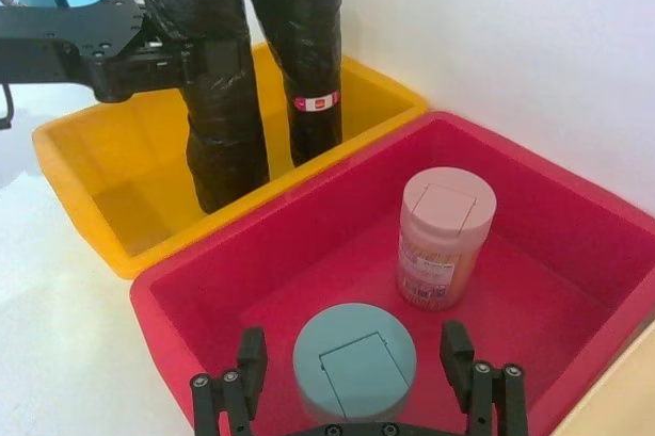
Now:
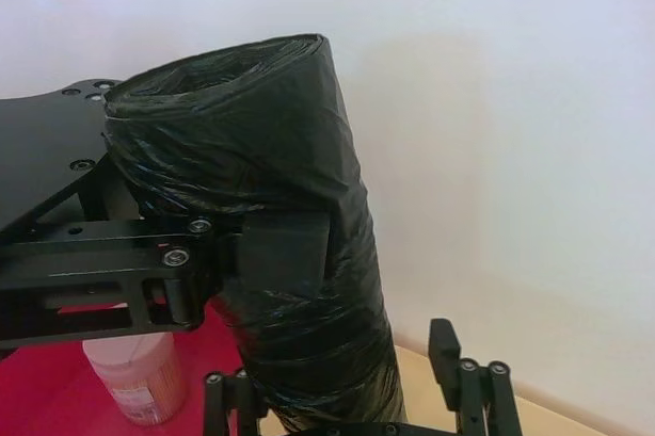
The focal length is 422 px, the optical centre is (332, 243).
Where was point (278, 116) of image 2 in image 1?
moved
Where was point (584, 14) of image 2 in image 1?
out of view
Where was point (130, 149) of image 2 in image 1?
on the gripper
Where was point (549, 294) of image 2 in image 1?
out of view
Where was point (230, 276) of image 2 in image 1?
on the gripper
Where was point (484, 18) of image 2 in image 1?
out of view
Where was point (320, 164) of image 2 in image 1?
moved
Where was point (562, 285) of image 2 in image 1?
out of view
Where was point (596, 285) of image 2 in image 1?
out of view
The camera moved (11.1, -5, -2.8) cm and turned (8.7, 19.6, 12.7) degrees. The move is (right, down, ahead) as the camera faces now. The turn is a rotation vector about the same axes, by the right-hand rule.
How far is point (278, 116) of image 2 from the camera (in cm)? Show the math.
Match in image 1: it moved, so can't triangulate
Depth ≈ 8.1 cm
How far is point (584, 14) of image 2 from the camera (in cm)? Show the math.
Match in image 1: out of view, so can't triangulate
Depth ≈ 14.2 cm
